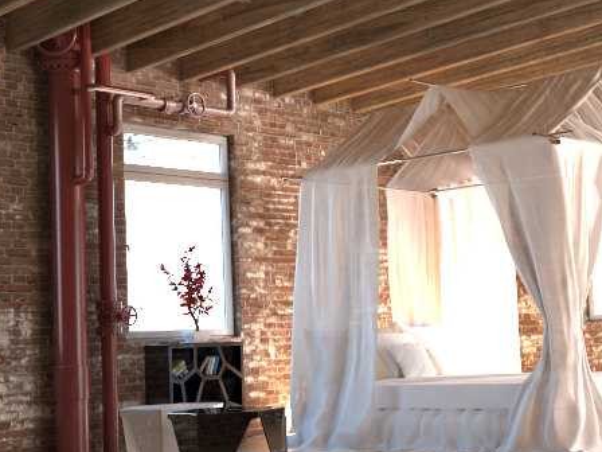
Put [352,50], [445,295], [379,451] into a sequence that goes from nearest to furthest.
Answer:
[379,451] → [352,50] → [445,295]

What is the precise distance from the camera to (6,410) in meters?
8.59

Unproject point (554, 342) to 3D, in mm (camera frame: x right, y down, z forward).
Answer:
(1657, 758, 7773)

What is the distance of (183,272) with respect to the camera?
1015 centimetres

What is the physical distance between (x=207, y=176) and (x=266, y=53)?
141cm

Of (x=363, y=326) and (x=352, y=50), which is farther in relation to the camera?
(x=352, y=50)

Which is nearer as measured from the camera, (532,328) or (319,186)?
(319,186)

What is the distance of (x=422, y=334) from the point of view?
1003 centimetres

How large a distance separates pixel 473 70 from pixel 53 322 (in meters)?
4.61

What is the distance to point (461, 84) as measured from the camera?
11787mm

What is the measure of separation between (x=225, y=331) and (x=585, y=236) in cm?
363

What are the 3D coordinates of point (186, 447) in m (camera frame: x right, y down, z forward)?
(-0.57, 1.11, 5.97)

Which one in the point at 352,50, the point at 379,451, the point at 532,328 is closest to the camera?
the point at 379,451

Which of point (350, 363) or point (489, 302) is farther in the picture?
point (489, 302)

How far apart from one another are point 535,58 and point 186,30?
10.6ft

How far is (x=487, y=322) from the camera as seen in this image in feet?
33.4

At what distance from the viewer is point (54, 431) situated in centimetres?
888

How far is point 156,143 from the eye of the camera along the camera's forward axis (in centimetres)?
1006

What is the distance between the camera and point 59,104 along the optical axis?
889 cm

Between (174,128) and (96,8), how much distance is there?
2143 millimetres

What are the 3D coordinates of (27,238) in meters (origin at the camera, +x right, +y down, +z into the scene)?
(-2.05, 0.10, 8.87)

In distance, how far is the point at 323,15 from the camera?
9.14 metres

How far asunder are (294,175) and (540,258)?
3.79 meters
